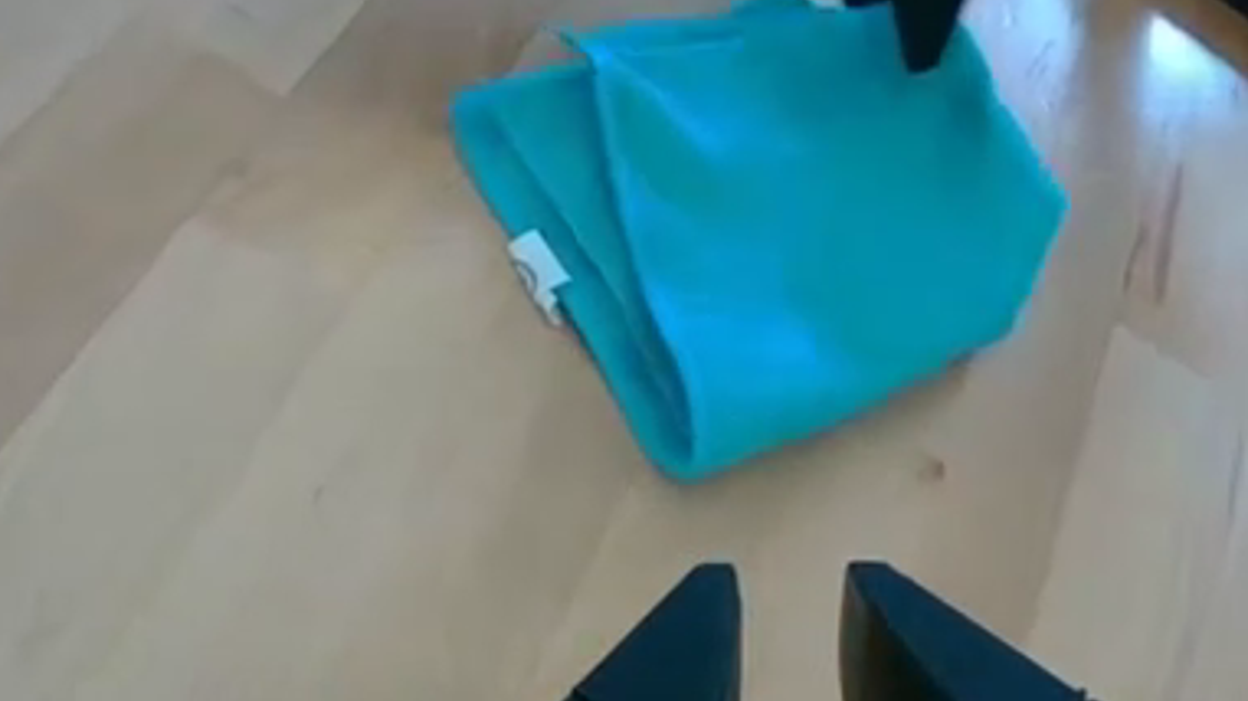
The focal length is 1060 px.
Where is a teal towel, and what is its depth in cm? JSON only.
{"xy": [791, 201], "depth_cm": 34.8}
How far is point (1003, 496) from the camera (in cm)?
36.2
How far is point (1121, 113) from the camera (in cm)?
45.3
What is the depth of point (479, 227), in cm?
32.3
